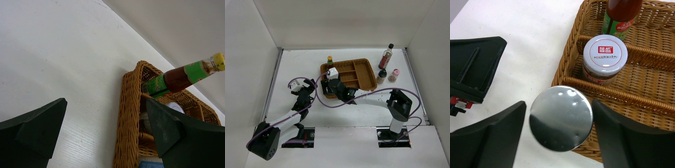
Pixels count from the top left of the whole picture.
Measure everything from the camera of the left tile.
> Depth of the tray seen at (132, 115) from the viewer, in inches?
I'd say 10.1 in.
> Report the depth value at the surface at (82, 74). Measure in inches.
Roughly 11.6 in from the viewpoint.
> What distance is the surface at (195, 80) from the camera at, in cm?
It's roughly 26.7 cm from the lens.
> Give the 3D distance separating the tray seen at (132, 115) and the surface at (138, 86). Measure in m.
It's about 0.064 m.
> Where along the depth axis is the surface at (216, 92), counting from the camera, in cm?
About 66.2 cm from the camera.
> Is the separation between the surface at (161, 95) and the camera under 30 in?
yep
